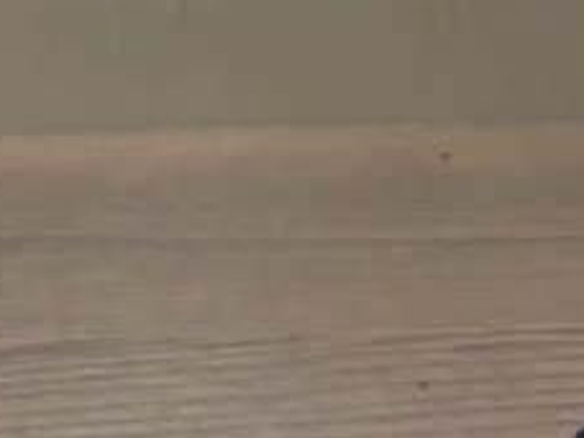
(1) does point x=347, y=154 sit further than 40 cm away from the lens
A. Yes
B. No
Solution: A.
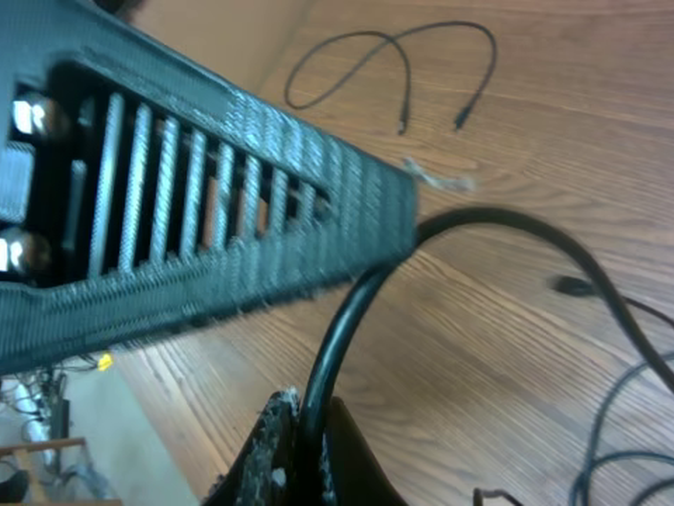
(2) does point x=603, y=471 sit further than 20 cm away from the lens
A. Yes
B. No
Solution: A.
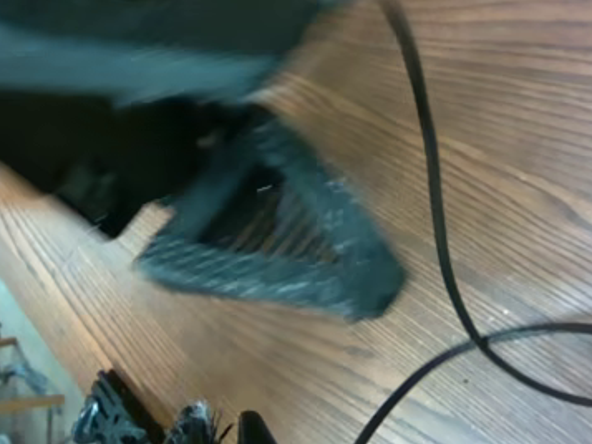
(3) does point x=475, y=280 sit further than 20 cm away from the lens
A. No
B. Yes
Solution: B.
